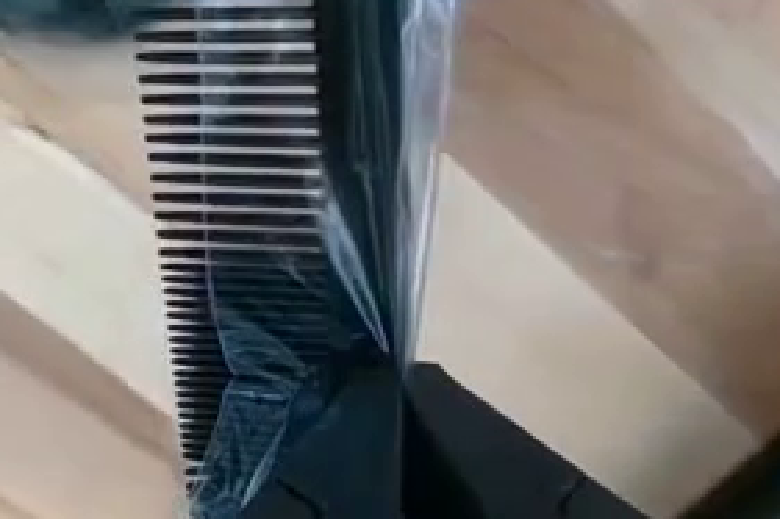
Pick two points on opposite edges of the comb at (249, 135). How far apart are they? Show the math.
Real size ≈ 3.0 cm
Edge pixels: (148, 142), (400, 125)
Size in pixels = √((400 − 148)² + (142 − 125)²) = 253 px
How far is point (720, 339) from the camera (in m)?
0.205
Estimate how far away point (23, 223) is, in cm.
19.3
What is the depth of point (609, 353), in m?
0.206
